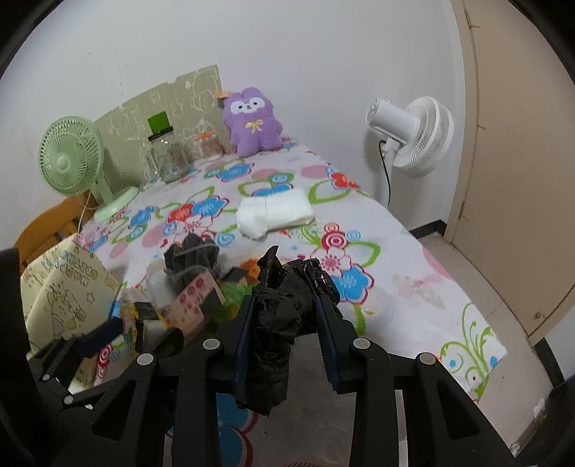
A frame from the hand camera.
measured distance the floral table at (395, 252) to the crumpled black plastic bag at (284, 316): 15 cm
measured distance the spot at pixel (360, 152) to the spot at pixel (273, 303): 80 cm
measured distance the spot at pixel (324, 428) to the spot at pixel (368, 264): 15 cm
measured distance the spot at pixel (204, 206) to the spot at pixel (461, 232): 130 cm
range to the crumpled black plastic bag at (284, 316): 10 cm
